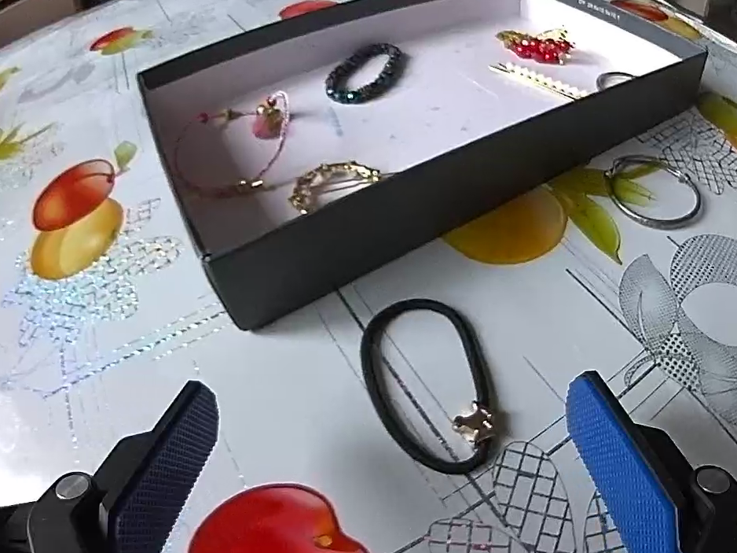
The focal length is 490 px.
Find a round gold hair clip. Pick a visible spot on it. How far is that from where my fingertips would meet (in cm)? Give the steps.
Where the fingertips would meet: at (394, 381), depth ≈ 13.1 cm
Round gold hair clip: at (347, 172), depth ≈ 21.4 cm
Ahead = object depth − fingertip depth = 21.4 − 13.1 = 8.3 cm
Right of the fingertips ≈ -2.1 cm
Down from the fingertips ≈ -7.2 cm
Straight-line distance = √(ahead² + right² + down²) = √(8.3² + (-2.1)² + (-7.2)²) = 11.2 cm
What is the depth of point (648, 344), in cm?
15.2
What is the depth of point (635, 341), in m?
0.15
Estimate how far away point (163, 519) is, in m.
0.08
